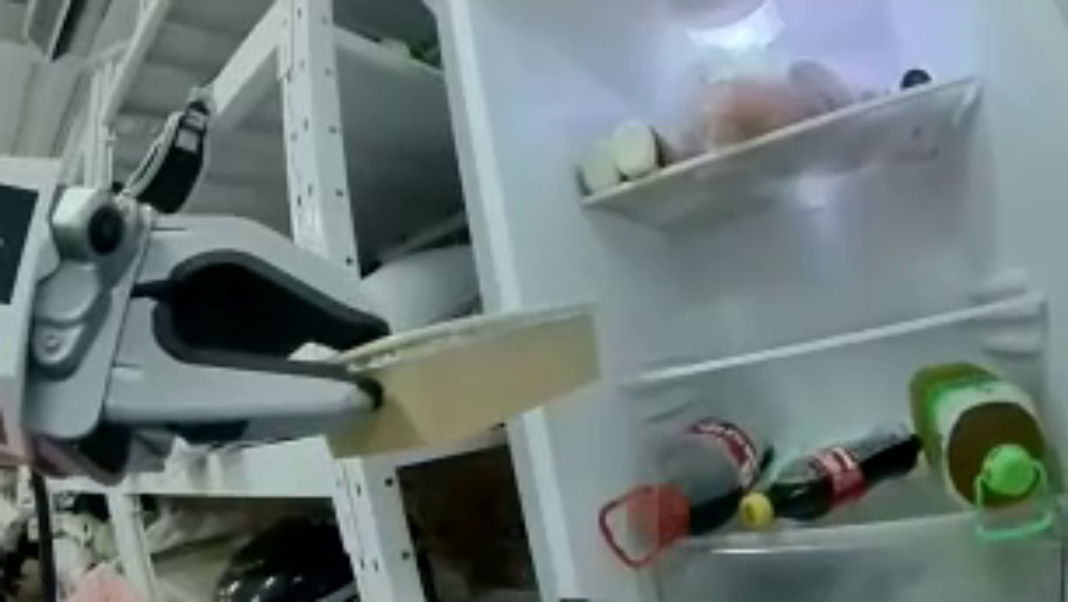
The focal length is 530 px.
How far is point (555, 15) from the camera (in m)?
0.527
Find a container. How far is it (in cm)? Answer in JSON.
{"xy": [484, 376], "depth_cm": 21.6}
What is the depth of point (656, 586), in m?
0.499
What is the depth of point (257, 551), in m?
0.892
